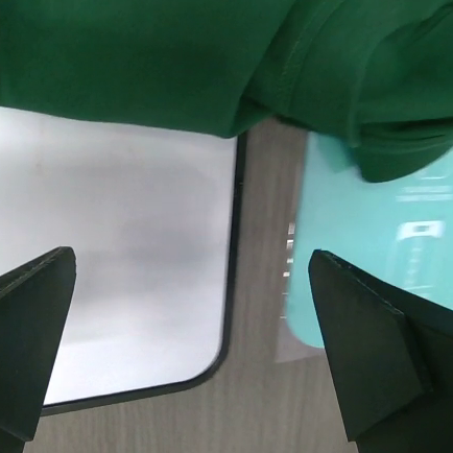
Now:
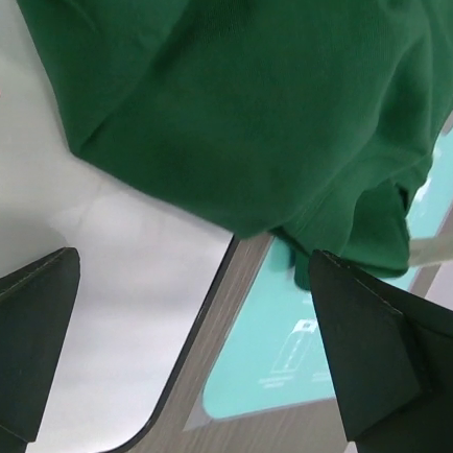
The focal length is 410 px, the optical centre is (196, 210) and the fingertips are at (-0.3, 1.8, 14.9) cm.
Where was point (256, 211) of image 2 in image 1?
[191, 99]
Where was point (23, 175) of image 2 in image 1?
out of view
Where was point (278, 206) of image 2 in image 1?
[212, 83]
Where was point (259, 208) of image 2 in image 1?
[190, 94]
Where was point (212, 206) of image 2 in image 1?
[144, 109]
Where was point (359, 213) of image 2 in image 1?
[411, 58]
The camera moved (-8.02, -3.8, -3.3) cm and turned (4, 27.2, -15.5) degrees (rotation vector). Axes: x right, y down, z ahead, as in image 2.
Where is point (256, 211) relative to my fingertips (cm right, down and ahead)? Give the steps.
In image 1: (191, 99)
Lens distortion: small
With the camera's turn undone = (191, 99) rotated by (-4, -27.2, 15.5) degrees = (15, 94)
Shift in x = 15 - 256 = -241 px
Pixels from centre = 15 - 196 = -181 px
Depth = (focal length * move right - pixels from centre * move ahead) / shift = (410 * (-8.02) - (-181) * (-3.3)) / (-241) = (-3288.2 - 597.3) / (-241) = -3885.5 / (-241) = 16.1 cm
Right of the camera = (x - centre x) * depth / focal length = (256 - 196) * 16.1 / 410 = 2.4 cm
Down from the camera = (y - centre y) * depth / focal length = (211 - 210) * 16.1 / 410 = 0.0 cm
From the fingertips = (right, down, depth) - fingertips = (2.4, 0.0, 16.1) - (-0.3, 1.8, 14.9) = (2.7, -1.8, 1.2) cm
If I closed now, would that point be between the fingertips? no
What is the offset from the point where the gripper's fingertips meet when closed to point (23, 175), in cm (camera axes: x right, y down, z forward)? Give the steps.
In image 1: out of view, so can't triangulate
Depth: about 13.2 cm
Right of the camera = (x - centre x) * depth / focal length = (23 - 196) * 13.2 / 410 = -5.6 cm
Down from the camera = (y - centre y) * depth / focal length = (175 - 210) * 13.2 / 410 = -1.1 cm
From the fingertips = (right, down, depth) - fingertips = (-5.6, -1.1, 13.2) - (-0.3, 1.8, 14.9) = (-5.3, -2.9, -1.7) cm
If I closed now, would that point be between the fingertips? no
